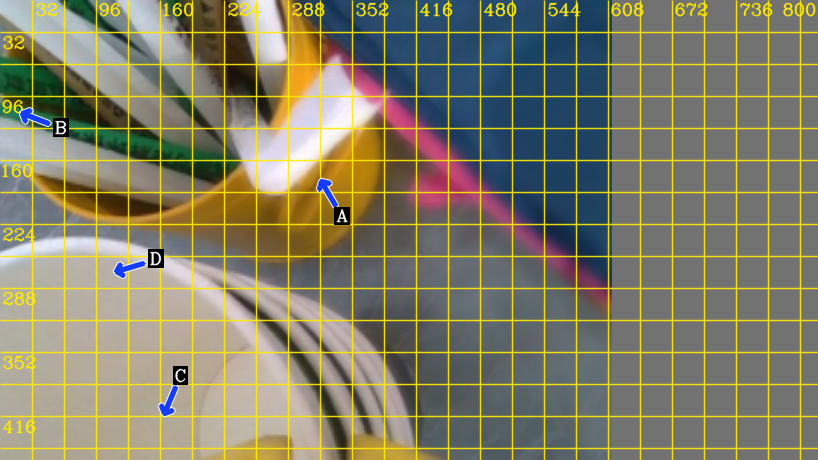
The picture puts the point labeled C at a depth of 16 centimetres.
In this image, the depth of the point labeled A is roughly 20 centimetres.
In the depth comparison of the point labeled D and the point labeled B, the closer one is the point labeled D.
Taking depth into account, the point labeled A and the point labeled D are 10 centimetres apart.
